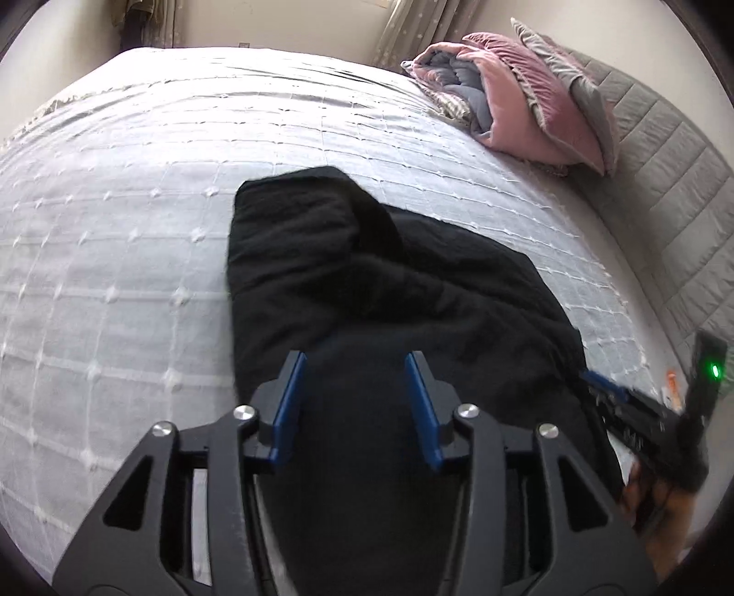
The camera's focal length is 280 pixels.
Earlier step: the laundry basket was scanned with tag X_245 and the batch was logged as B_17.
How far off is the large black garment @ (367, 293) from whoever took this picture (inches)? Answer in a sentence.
The distance between the lens and the large black garment @ (367, 293) is 7.6 inches.

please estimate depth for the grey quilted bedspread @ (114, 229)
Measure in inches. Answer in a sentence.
Judging by eye, the grey quilted bedspread @ (114, 229) is 8.1 inches from the camera.

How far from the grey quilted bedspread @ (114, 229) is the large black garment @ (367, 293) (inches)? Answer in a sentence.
Between the large black garment @ (367, 293) and the grey quilted bedspread @ (114, 229), the distance is 10.2 inches.

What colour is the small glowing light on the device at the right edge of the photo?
The small light is green.

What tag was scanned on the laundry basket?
The laundry basket's tag was X_245.

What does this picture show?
A black piece of clothing or cloth lies on a bed with a pale bedspread, with gripper jaws in front of it, another gripper held by a hand at the right, and a pile of pink and grey bedding at the back.

